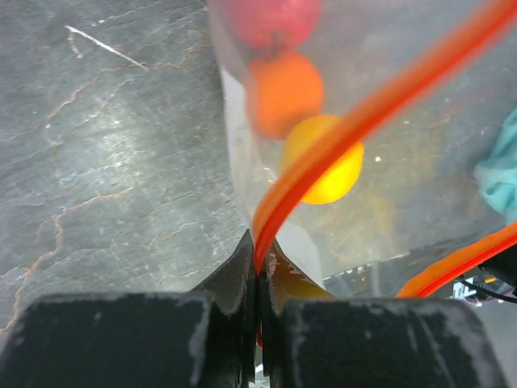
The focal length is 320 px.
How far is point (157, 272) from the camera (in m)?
0.359
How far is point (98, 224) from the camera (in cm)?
32.3
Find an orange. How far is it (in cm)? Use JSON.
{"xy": [284, 84], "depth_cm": 32.7}
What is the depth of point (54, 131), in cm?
28.3
